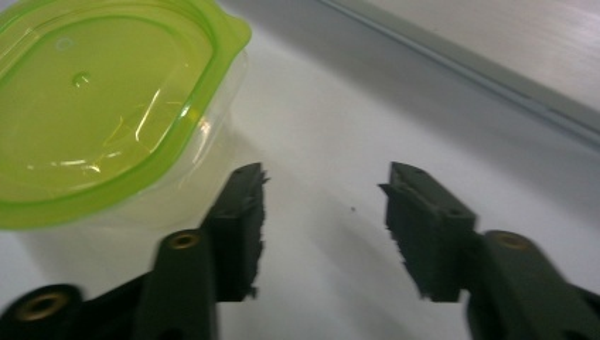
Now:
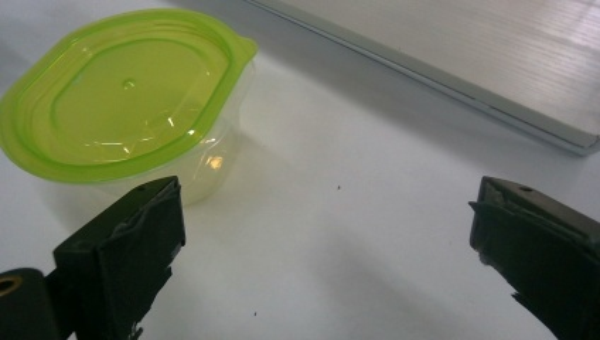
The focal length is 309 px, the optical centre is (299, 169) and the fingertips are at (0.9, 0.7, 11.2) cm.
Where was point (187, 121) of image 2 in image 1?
[164, 123]
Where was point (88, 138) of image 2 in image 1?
[40, 158]
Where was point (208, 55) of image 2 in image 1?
[186, 37]
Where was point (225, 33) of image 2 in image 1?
[207, 7]
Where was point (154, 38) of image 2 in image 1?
[114, 16]
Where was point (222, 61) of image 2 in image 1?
[205, 45]
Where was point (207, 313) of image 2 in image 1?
out of view
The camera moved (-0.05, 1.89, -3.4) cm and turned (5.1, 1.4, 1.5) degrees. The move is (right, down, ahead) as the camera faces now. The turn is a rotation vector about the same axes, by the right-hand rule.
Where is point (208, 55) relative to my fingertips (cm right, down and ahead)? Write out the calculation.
In image 1: (186, 37)
Lens distortion: small
Without the rotation = (186, 37) rotated by (-5.1, -1.4, -1.5) degrees = (178, 70)
Shift in x = 178 - 208 = -30 px
Pixels from centre = 178 - 299 = -121 px
Depth = (focal length * move right - pixels from centre * move ahead) / shift = (309 * (-0.05) - (-121) * (-3.4)) / (-30) = (-15.45 - 411.4) / (-30) = -426.85 / (-30) = 14.2 cm
Right of the camera = (x - centre x) * depth / focal length = (208 - 299) * 14.2 / 309 = -4.2 cm
Down from the camera = (y - centre y) * depth / focal length = (55 - 169) * 14.2 / 309 = -5.2 cm
From the fingertips = (right, down, depth) - fingertips = (-4.2, -5.2, 14.2) - (0.9, 0.7, 11.2) = (-5.1, -5.9, 3.0) cm
Between the fingers? no
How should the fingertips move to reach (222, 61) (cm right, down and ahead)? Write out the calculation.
In image 1: (205, 45)
Lens distortion: small
Without the rotation = (205, 45) rotated by (-5.1, -1.4, -1.5) degrees = (197, 78)
Shift in x = 197 - 222 = -25 px
Pixels from centre = 197 - 299 = -102 px
Depth = (focal length * move right - pixels from centre * move ahead) / shift = (309 * (-0.05) - (-102) * (-3.4)) / (-25) = (-15.45 - 346.8) / (-25) = -362.25 / (-25) = 14.5 cm
Right of the camera = (x - centre x) * depth / focal length = (222 - 299) * 14.5 / 309 = -3.6 cm
Down from the camera = (y - centre y) * depth / focal length = (61 - 169) * 14.5 / 309 = -5.1 cm
From the fingertips = (right, down, depth) - fingertips = (-3.6, -5.1, 14.5) - (0.9, 0.7, 11.2) = (-4.5, -5.8, 3.3) cm
Between the fingers? no
